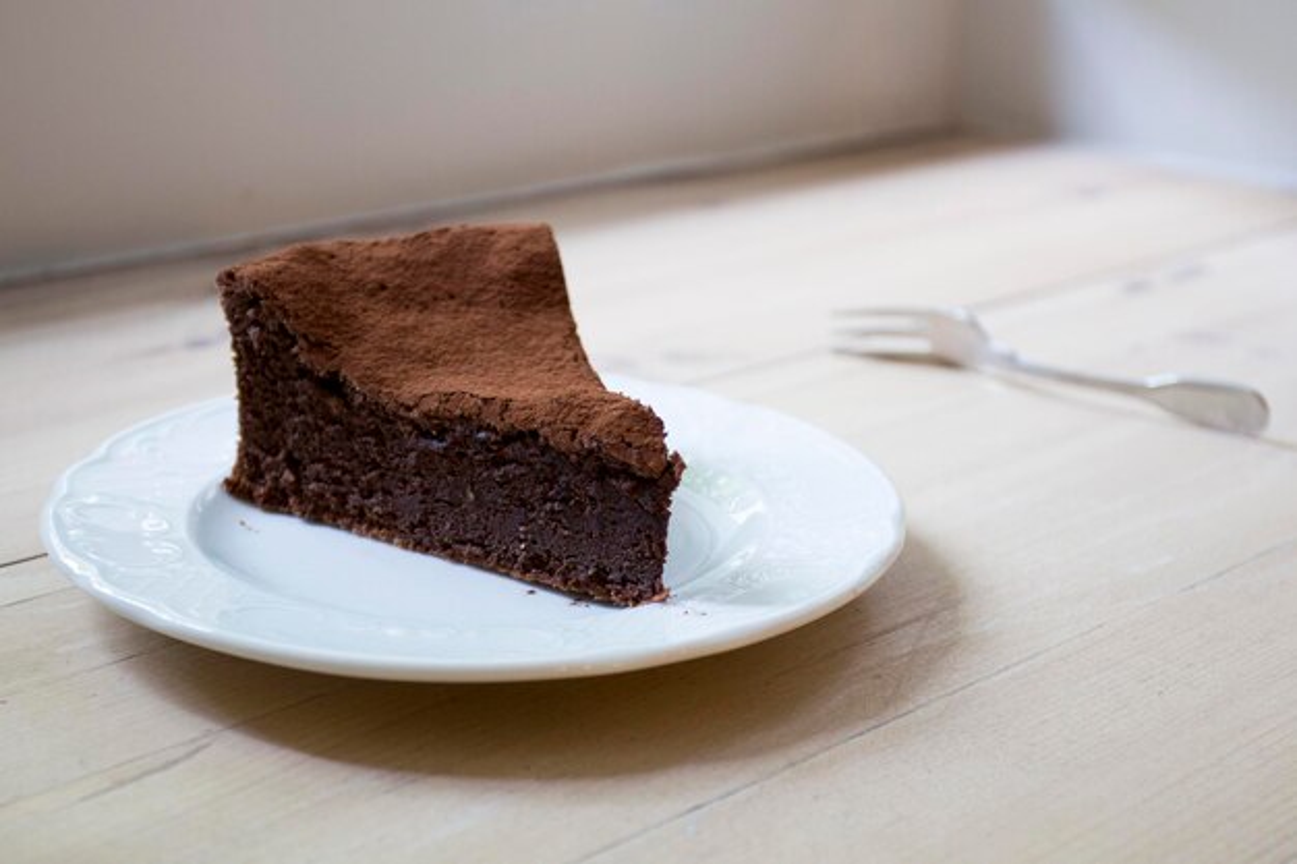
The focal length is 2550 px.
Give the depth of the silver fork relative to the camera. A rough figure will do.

~0.73m.

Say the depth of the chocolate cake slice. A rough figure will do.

~0.57m.

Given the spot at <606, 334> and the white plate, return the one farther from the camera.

The spot at <606, 334>.

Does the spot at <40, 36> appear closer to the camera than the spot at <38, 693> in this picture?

Nope.

